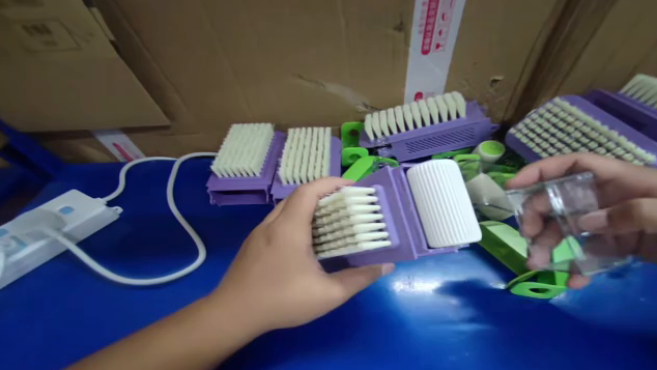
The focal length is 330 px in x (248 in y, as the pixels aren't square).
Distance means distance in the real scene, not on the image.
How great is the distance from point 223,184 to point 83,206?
0.533ft

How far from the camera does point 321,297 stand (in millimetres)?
188

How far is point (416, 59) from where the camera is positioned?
38.3 centimetres

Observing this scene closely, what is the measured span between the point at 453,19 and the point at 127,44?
0.320 m

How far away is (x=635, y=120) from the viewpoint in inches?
12.49

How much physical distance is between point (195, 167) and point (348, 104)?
0.747ft

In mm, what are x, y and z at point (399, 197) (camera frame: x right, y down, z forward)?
(40, 10, 185)

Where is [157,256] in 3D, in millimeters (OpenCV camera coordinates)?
(-192, 106, 359)

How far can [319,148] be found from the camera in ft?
1.238

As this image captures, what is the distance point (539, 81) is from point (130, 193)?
51.2 centimetres

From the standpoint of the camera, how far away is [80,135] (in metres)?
0.472

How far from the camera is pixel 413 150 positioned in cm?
39.5

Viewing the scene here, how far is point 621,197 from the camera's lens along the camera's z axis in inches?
7.08

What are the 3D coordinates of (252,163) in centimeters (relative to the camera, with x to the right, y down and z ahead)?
(-8.0, -2.8, 36.7)

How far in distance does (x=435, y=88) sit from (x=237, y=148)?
242mm

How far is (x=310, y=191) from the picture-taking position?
0.712ft

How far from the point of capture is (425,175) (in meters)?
0.183
